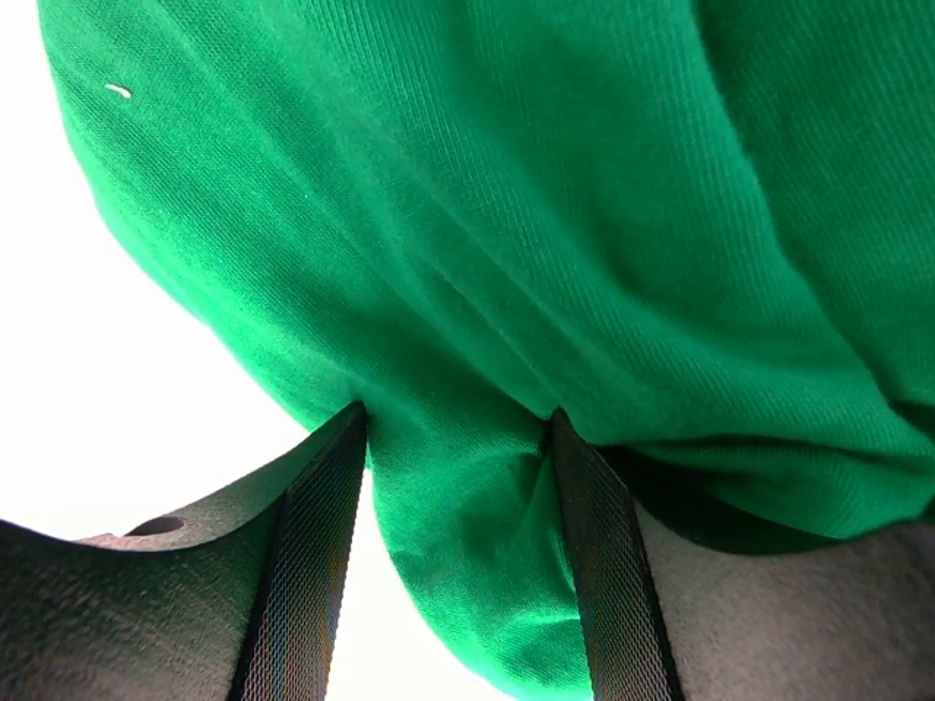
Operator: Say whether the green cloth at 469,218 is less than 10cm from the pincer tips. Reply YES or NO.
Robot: YES
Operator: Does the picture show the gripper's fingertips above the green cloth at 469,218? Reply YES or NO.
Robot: NO
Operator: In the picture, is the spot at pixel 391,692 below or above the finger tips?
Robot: below
